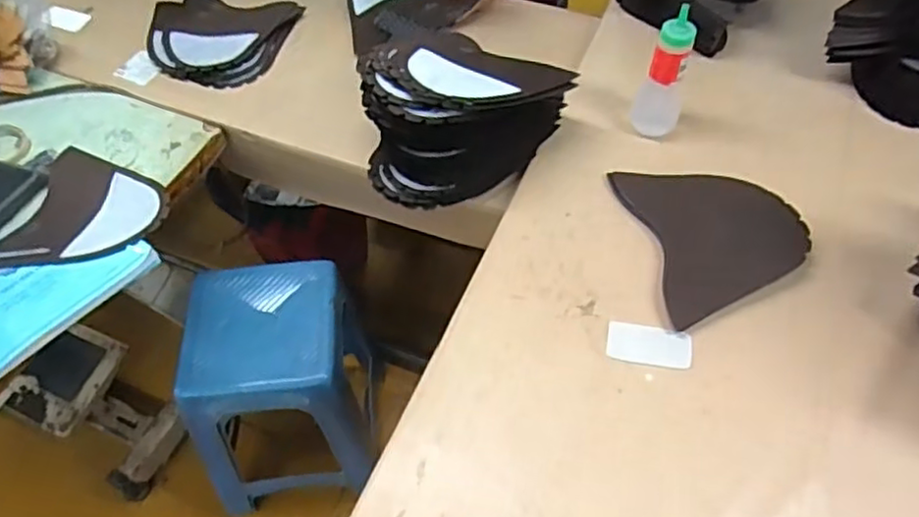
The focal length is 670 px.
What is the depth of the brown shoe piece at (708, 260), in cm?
90.4
